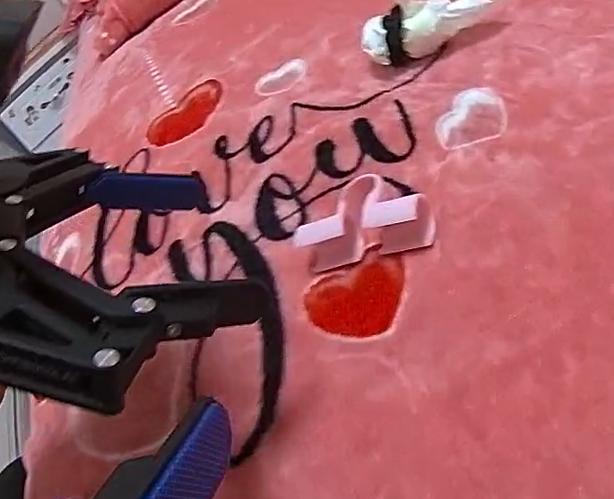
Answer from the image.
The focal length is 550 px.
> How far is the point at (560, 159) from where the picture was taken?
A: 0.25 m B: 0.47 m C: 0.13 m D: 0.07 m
A
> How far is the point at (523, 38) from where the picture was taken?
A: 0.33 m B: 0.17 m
A
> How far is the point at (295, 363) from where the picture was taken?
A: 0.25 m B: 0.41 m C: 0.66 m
A
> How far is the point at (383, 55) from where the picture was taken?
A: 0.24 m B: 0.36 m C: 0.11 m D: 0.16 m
B
